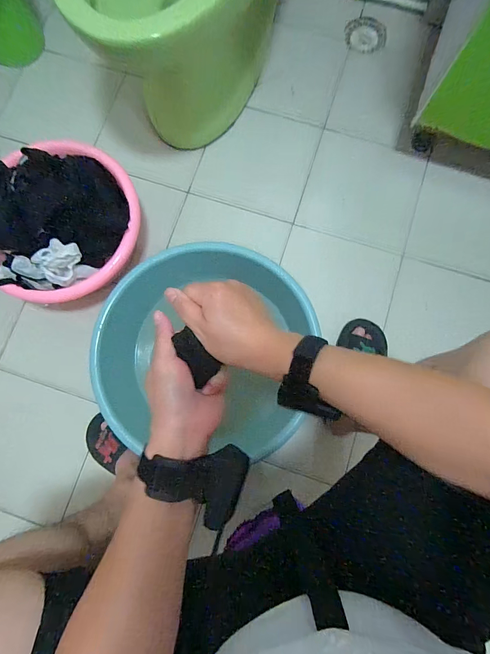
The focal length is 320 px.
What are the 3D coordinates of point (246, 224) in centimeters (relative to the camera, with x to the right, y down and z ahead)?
(0.4, -27.8, 87.4)

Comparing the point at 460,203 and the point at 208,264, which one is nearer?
the point at 208,264

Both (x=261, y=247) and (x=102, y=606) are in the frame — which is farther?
(x=261, y=247)

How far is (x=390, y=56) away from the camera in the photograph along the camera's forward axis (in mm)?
973

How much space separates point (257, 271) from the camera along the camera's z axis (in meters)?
0.664

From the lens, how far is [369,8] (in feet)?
3.225

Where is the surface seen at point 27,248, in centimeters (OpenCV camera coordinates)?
(-46.3, -16.7, 68.3)

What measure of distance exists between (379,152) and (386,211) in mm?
175

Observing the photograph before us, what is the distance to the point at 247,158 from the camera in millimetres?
900

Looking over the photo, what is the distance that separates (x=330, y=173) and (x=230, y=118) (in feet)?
1.048

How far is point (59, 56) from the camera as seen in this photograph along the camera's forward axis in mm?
995

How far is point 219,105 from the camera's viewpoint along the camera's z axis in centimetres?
84.5

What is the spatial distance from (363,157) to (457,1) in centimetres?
39.0

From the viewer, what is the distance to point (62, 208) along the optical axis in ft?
2.171

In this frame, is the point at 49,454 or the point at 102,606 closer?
the point at 102,606

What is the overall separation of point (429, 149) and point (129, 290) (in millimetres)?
885

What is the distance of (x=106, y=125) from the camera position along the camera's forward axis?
2.918 feet

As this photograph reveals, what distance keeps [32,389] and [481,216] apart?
1.333 m

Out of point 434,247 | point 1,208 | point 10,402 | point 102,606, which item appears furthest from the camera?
point 434,247

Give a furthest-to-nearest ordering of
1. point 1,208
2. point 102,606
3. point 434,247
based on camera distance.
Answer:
point 434,247, point 1,208, point 102,606

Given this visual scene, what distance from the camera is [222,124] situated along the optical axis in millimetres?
889

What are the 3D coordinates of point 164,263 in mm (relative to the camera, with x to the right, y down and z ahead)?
(-165, -130, 661)

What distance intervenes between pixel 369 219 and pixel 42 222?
2.580ft
